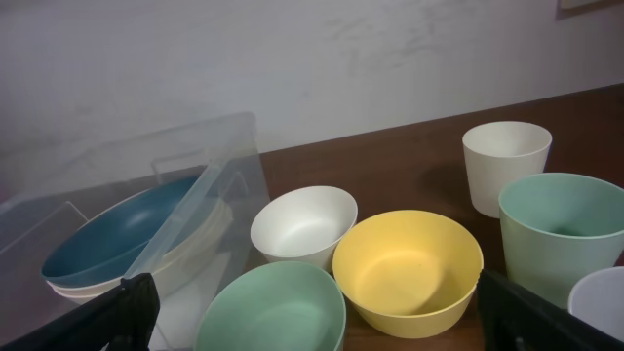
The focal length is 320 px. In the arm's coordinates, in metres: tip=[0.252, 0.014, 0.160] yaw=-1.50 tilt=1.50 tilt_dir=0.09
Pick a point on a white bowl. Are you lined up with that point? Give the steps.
White bowl: pixel (299, 227)
Spot straight below the gripper: below the picture
Offset right in the picture ≈ -0.056 m
Offset up in the picture ≈ 0.253 m
Picture right, in the arm's axes = (cos(yaw), sin(yaw)) = (cos(-1.50), sin(-1.50)) = (0.071, -0.997)
Picture up, in the arm's axes = (-sin(yaw), cos(yaw)) = (0.997, 0.071)
Move = offset right * picture right + offset up * picture up = -0.056 * (0.071, -0.997) + 0.253 * (0.997, 0.071) = (0.248, 0.074) m
New position = tip + move = (0.252, 0.014) + (0.248, 0.074) = (0.500, 0.088) m
Distance to move = sqrt(0.248^2 + 0.074^2) = 0.259 m
Lined up (within 0.02 m)? 0.259 >= 0.02, so no
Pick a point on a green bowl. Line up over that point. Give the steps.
Green bowl: pixel (276, 312)
Spot straight below the gripper: below the picture
Offset right in the picture ≈ -0.075 m
Offset up in the picture ≈ 0.131 m
Picture right, in the arm's axes = (cos(yaw), sin(yaw)) = (cos(-1.50), sin(-1.50)) = (0.071, -0.997)
Picture up, in the arm's axes = (-sin(yaw), cos(yaw)) = (0.997, 0.071)
Move = offset right * picture right + offset up * picture up = -0.075 * (0.071, -0.997) + 0.131 * (0.997, 0.071) = (0.125, 0.084) m
New position = tip + move = (0.252, 0.014) + (0.125, 0.084) = (0.377, 0.098) m
Distance to move = sqrt(0.125^2 + 0.084^2) = 0.151 m
Already lined up (within 0.02 m)? 0.151 >= 0.02, so no
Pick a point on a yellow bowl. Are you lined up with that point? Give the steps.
Yellow bowl: pixel (408, 256)
Spot straight below the gripper: below the picture
Offset right in the picture ≈ 0.058 m
Offset up in the picture ≈ 0.172 m
Picture right, in the arm's axes = (cos(yaw), sin(yaw)) = (cos(-1.50), sin(-1.50)) = (0.071, -0.997)
Picture up, in the arm's axes = (-sin(yaw), cos(yaw)) = (0.997, 0.071)
Move = offset right * picture right + offset up * picture up = 0.058 * (0.071, -0.997) + 0.172 * (0.997, 0.071) = (0.176, -0.046) m
New position = tip + move = (0.252, 0.014) + (0.176, -0.046) = (0.428, -0.032) m
Distance to move = sqrt(0.176^2 + (-0.046)^2) = 0.182 m
Lined up (within 0.02 m)? 0.182 >= 0.02, so no
